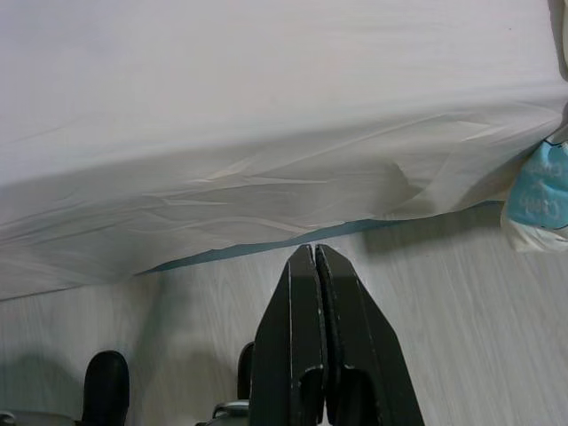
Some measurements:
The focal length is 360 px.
Depth estimate for the spot at pixel [170, 35], please. Don't use digits. -> twenty-eight centimetres
Depth estimate for the spot at pixel [437, 280], please. Don't use digits. -> sixty-nine centimetres
Depth estimate for the spot at pixel [416, 35], please. Don't use digits. -> thirty centimetres
